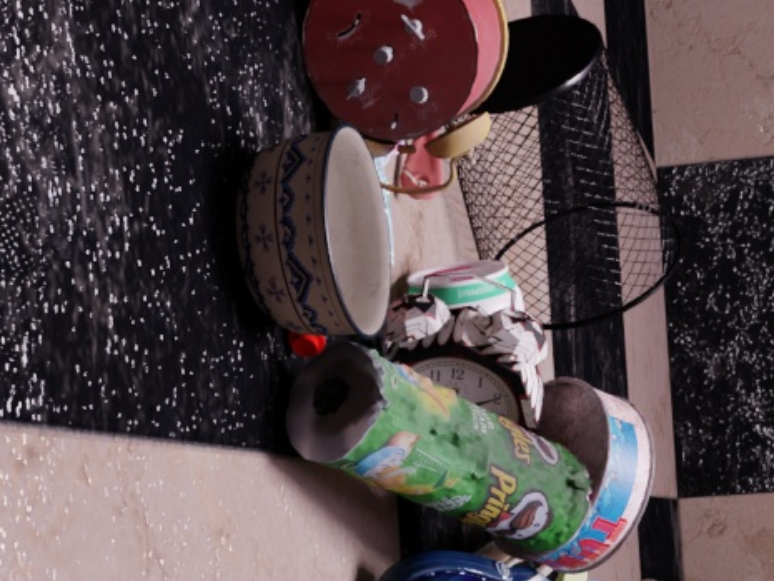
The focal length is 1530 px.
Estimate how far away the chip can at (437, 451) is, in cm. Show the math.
Edge pixels: (291, 383), (584, 515)
True size across the view ≈ 19.4 cm
Size in pixels = √((584 − 291)² + (515 − 383)²) = 321 px
Depth = focal length × true size ÷ size in pixels = 1530 × 19.4 ÷ 321 = 92.5 cm
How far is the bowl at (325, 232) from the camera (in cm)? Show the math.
Edge pixels: (323, 132), (323, 336)
True size across the view ≈ 11.0 cm
Size in pixels = 336 − 132 = 204 px
Depth = focal length × true size ÷ size in pixels = 1530 × 11.0 ÷ 204 = 82.5 cm
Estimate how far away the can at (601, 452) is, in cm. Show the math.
Edge pixels: (613, 394), (552, 566)
True size across the view ≈ 12.6 cm
Size in pixels = √((613 − 552)² + (566 − 394)²) = 182 px
Depth = focal length × true size ÷ size in pixels = 1530 × 12.6 ÷ 182 = 105.9 cm
